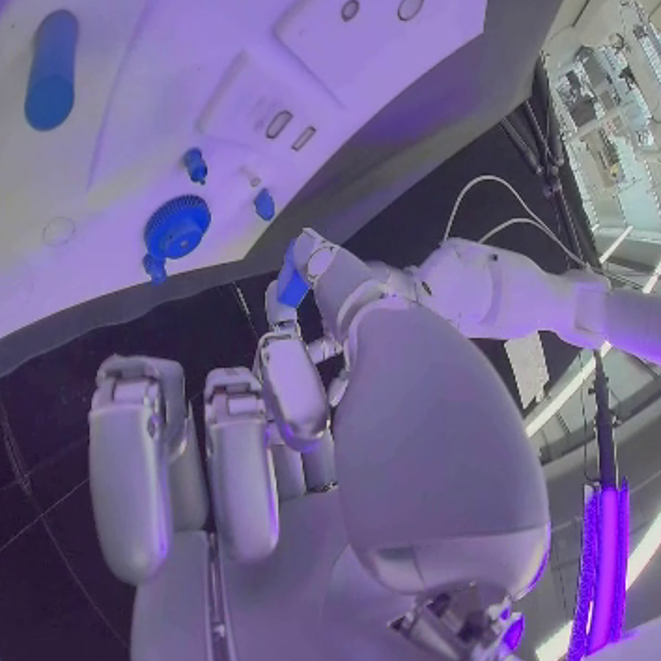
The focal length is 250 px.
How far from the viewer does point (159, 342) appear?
681 millimetres

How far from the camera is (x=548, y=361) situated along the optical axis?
0.925 metres

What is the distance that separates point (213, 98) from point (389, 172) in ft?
1.249

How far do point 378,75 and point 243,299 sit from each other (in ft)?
2.974

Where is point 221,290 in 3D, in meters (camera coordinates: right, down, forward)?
(-0.418, -0.124, 0.911)

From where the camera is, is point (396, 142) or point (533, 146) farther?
point (533, 146)

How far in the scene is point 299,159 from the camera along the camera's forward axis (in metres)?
0.233

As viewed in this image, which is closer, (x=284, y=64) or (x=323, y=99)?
(x=284, y=64)

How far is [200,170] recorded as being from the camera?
0.152 meters

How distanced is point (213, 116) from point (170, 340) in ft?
2.432

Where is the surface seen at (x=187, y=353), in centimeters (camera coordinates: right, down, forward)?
(-47.2, 5.8, 75.5)

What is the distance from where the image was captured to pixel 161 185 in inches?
6.01

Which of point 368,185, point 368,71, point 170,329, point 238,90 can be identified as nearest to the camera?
point 238,90

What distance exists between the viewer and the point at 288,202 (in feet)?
1.042

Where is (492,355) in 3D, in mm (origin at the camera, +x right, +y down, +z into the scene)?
(672, 81, 910)

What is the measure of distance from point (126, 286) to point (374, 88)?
289 mm

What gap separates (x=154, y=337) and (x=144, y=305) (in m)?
0.501

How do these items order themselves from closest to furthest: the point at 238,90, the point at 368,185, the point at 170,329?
the point at 238,90, the point at 368,185, the point at 170,329

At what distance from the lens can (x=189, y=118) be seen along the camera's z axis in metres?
0.124

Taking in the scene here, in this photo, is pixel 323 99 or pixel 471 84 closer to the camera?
pixel 323 99

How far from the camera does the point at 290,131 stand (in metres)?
0.187

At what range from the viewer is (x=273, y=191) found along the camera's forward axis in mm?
269

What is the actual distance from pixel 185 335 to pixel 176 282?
0.551 m
